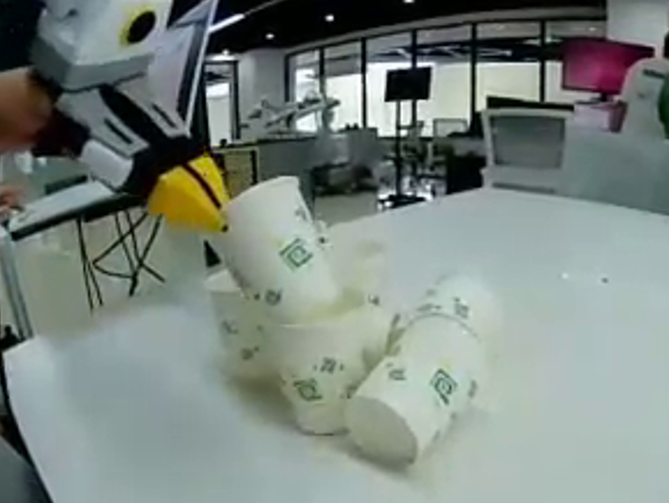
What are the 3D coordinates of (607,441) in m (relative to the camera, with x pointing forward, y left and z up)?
(0.237, -0.157, -0.110)

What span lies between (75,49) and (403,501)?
0.318 m

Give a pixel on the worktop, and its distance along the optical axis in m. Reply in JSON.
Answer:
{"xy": [658, 494], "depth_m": 0.191}

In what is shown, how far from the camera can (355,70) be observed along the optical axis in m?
5.103

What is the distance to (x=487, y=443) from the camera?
0.255 meters

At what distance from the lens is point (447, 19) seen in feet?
15.370

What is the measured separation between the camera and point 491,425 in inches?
10.62

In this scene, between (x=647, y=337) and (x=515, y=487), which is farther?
(x=647, y=337)

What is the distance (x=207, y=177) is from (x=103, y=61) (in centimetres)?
10.4

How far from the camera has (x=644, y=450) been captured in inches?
8.77

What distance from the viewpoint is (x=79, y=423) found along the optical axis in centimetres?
31.9

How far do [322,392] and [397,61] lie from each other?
519.6 centimetres

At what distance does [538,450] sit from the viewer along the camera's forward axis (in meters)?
0.243

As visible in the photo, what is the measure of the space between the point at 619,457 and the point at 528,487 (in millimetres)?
61

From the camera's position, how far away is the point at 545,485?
21.7 centimetres

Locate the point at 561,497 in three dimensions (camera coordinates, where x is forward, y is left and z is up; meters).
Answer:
(0.208, -0.113, -0.126)

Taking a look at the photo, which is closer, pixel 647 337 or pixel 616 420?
pixel 616 420

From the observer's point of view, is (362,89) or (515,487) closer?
(515,487)
